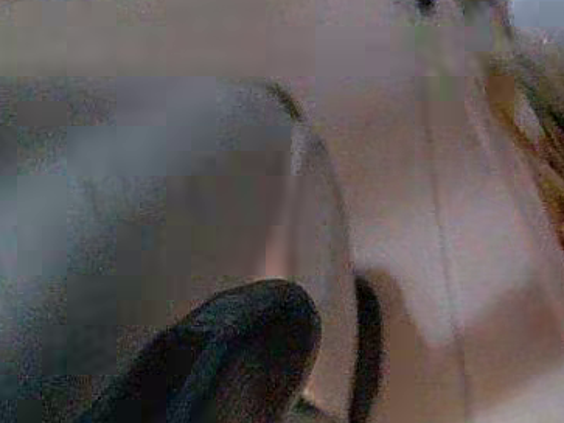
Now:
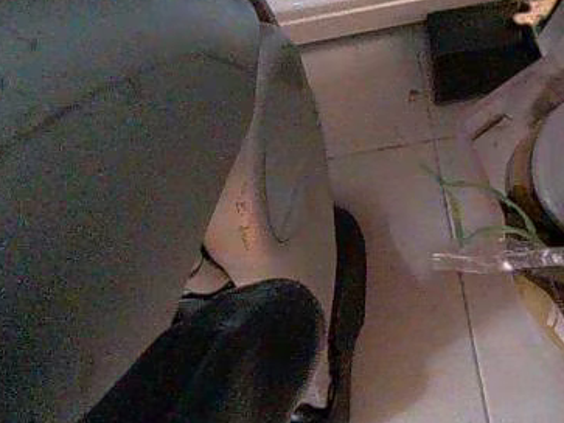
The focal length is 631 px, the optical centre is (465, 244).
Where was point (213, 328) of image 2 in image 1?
on the gripper
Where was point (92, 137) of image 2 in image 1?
moved
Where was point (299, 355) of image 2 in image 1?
on the gripper
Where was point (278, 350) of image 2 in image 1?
on the gripper
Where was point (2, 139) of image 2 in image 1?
moved
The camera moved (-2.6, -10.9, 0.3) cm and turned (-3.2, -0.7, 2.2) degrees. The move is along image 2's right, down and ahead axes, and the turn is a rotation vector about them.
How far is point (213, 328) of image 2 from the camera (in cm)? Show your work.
In image 1: it moves with the camera, so can't triangulate
Estimated depth ≈ 7.6 cm
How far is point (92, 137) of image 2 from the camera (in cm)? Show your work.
In image 1: it moved, so can't triangulate
Estimated depth ≈ 11.4 cm
